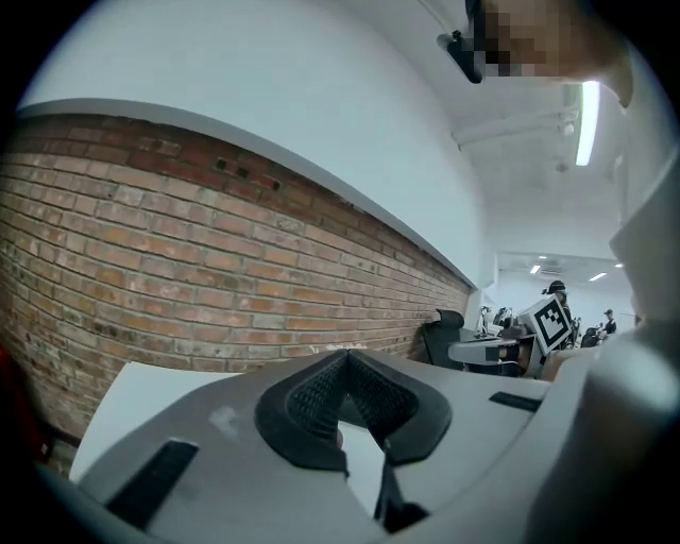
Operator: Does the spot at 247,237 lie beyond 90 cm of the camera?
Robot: no
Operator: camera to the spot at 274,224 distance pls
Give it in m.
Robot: about 0.509 m
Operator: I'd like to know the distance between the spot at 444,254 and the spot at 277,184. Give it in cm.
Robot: about 109.7 cm
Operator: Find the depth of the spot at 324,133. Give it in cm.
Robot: about 42.5 cm
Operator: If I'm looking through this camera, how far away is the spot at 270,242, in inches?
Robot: about 20.0 in
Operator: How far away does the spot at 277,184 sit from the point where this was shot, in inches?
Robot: about 19.6 in
